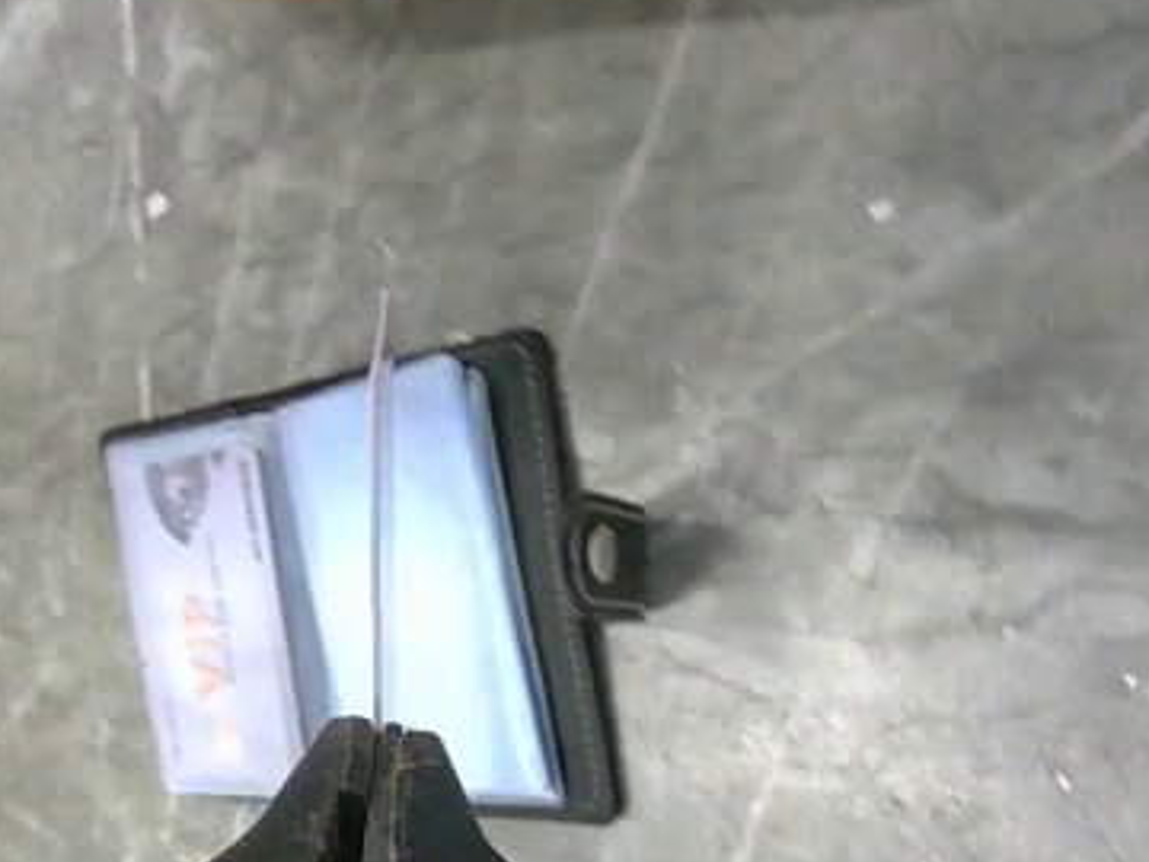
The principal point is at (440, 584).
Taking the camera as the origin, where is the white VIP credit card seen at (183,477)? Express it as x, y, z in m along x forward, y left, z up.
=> [0.354, 0.066, 0.027]
